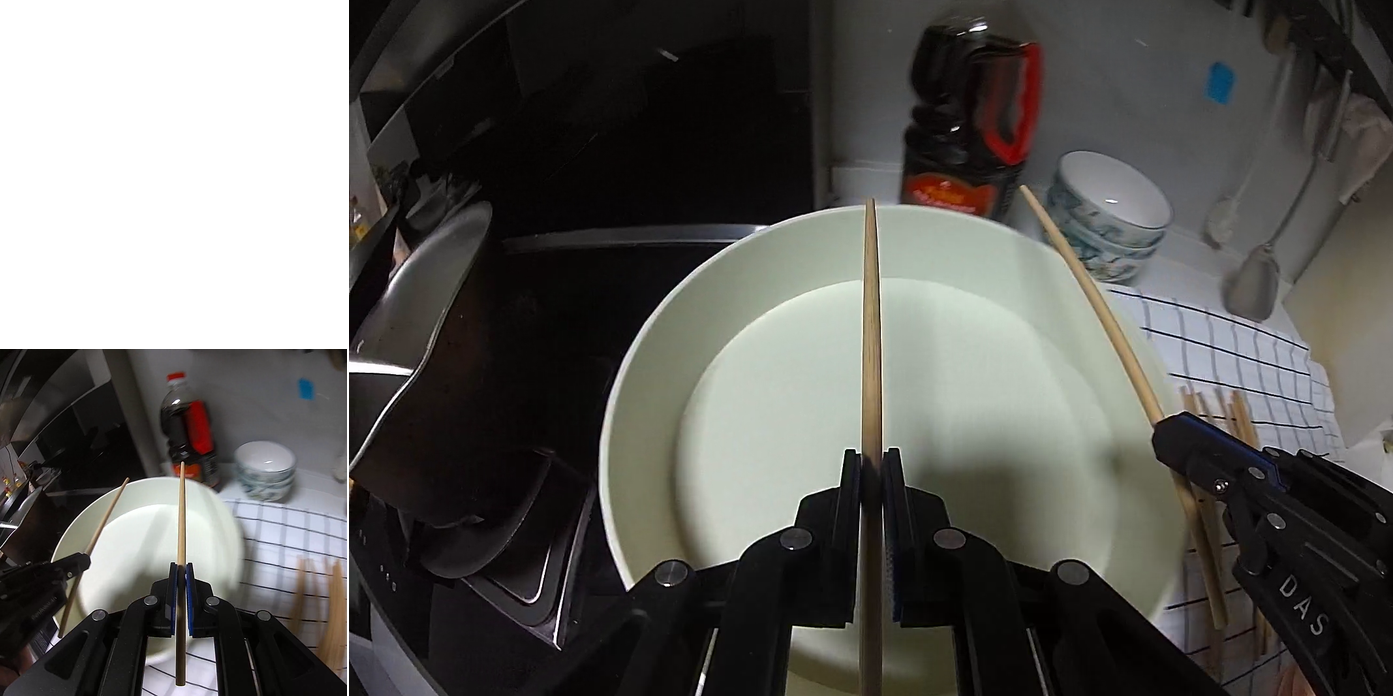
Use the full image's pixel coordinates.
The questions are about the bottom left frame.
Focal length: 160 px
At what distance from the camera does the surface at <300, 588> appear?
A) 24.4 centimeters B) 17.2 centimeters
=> B
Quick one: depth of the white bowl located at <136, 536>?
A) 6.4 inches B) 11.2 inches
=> B
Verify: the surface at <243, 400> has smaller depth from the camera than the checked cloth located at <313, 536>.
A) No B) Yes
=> A
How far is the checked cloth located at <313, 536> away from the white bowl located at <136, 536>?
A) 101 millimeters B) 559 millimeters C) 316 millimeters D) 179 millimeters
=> C
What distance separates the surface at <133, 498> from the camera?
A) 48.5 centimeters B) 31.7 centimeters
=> B
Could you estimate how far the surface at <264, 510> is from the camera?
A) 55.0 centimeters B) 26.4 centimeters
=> B
